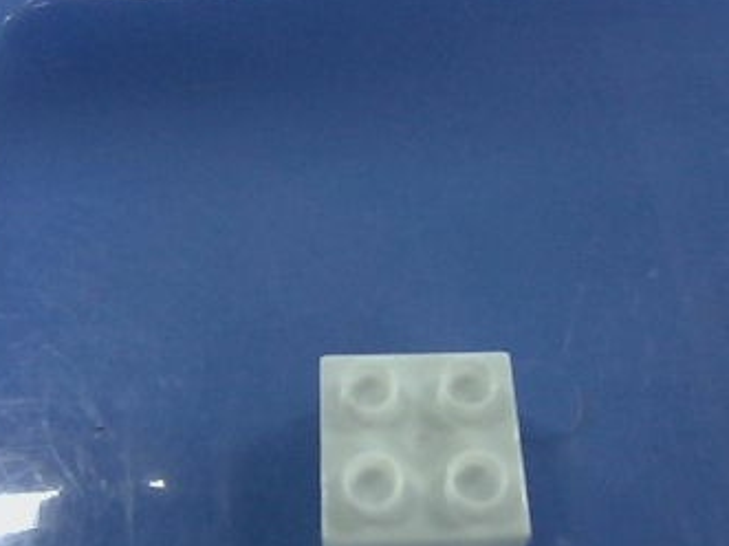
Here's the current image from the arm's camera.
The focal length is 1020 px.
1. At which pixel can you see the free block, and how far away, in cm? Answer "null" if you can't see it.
<419, 450>, 16.4 centimeters
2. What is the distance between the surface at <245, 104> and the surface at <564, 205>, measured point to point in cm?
approx. 7.4 centimeters
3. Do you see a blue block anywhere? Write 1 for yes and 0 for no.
0
